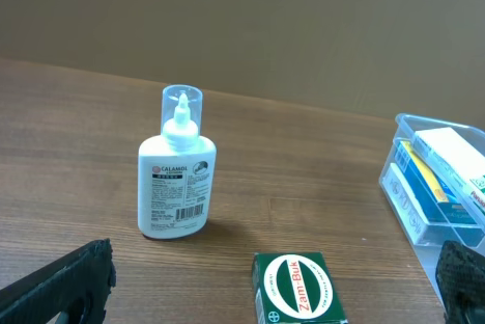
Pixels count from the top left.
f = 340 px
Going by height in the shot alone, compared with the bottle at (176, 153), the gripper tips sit lower.
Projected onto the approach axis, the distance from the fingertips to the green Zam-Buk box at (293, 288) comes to 4 in.
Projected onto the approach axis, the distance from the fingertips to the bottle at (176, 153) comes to 6 in.
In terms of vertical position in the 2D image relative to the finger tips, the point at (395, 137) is further up.
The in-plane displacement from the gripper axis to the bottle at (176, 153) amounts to 3 in to the left and 2 in down.
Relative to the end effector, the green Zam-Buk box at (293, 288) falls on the right.
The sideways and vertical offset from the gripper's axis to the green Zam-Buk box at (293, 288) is 1 in to the right and 6 in down.
